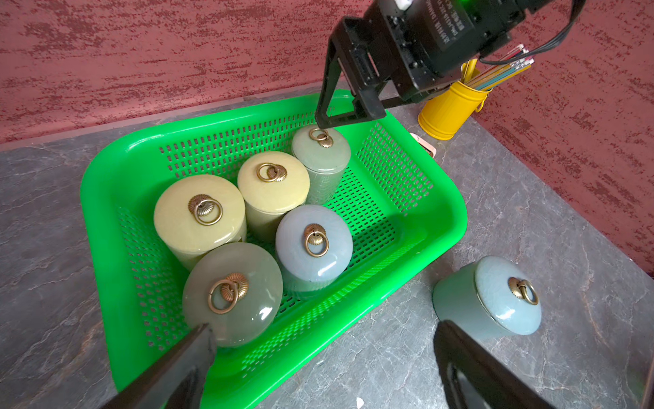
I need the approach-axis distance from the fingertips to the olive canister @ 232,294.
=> 7.2 centimeters
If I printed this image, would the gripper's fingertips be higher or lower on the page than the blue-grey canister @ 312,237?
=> Lower
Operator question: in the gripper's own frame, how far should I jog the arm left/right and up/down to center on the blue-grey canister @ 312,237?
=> Left 1.2 centimeters, down 4.3 centimeters
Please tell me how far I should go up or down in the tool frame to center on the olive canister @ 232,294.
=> Down 5.8 centimeters
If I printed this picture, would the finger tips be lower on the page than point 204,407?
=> No
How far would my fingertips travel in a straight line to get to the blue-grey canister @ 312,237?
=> 13.4 centimeters
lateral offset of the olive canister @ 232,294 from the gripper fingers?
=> Left 7.4 centimeters
